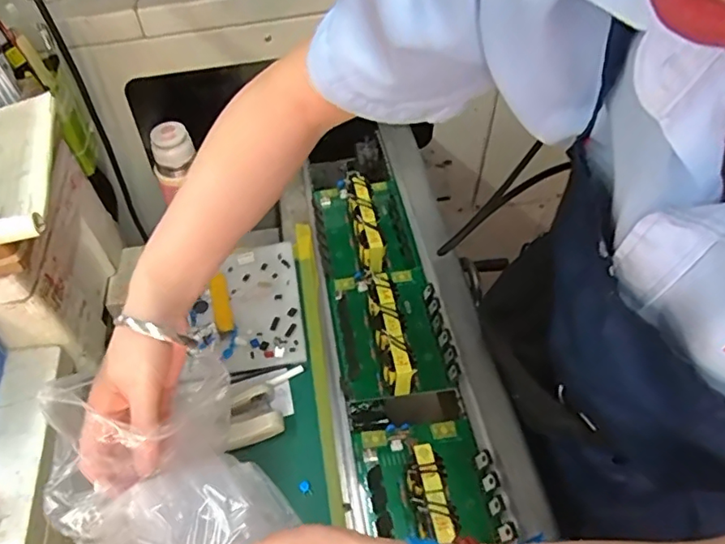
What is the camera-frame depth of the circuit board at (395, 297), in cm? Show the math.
Opposite edges: (354, 171), (390, 397)
Real size parallel to the image plane ≈ 28.5 cm
Size in the image = √((390 - 354)² + (397 - 171)²) = 229 px
Focal length ≈ 550 px
Distance = focal length × real size / size in the image = 550 × 28.5 / 229 = 68.4 cm
